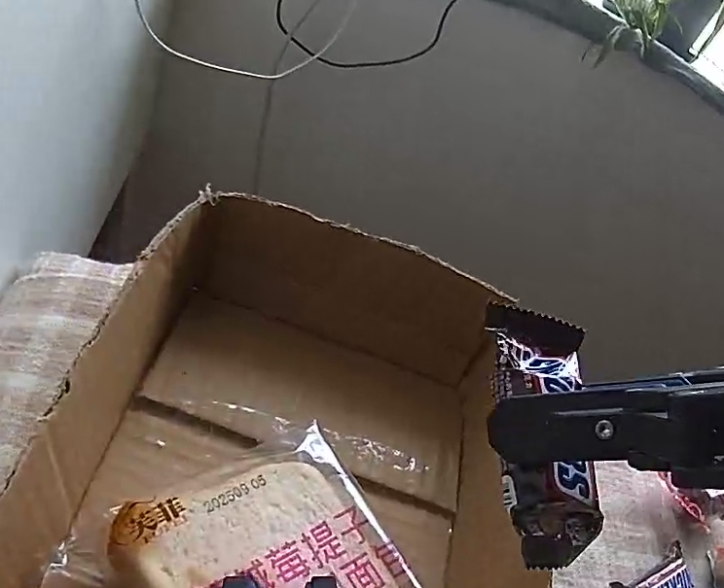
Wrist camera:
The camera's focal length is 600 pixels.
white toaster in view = no
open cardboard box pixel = (59,476)
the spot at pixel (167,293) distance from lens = 0.260 m
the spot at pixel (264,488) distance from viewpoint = 0.185 m
